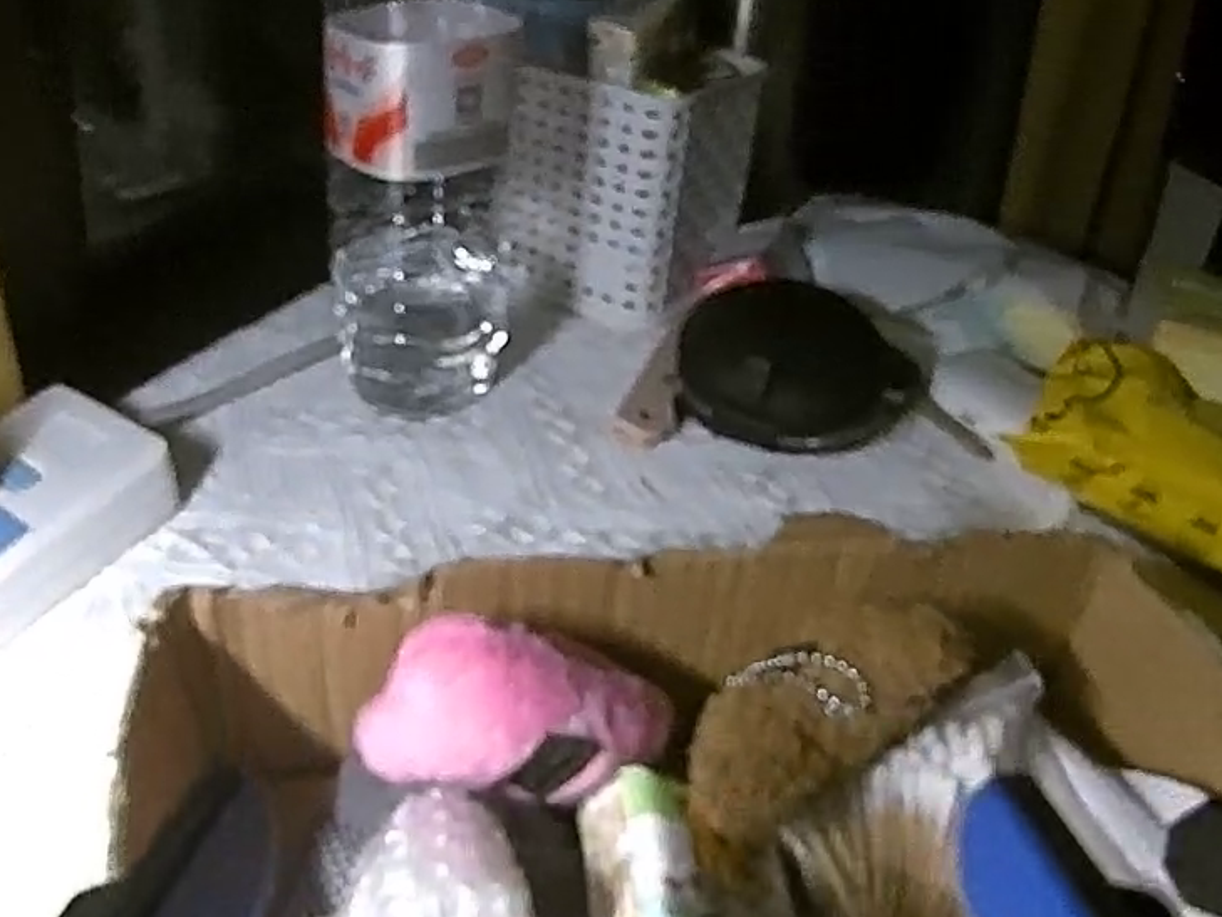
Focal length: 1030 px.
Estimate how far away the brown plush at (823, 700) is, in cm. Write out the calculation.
Real span ≈ 7.4 cm
Opposite edges: (689, 813), (937, 605)
Apparent span = sqrt((937 - 689)^2 + (813 - 605)^2) = 324 px
Distance from the camera = focal length * real span / apparent span = 1030 * 7.4 / 324 = 23.5 cm
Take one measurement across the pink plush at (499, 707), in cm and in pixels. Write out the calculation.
Real span ≈ 6.9 cm
Opposite edges: (376, 692), (672, 728)
Apparent span = sqrt((672 - 376)^2 + (728 - 692)^2) = 298 px
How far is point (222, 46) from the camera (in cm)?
42.3
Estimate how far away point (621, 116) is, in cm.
40.5
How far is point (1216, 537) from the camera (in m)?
0.350
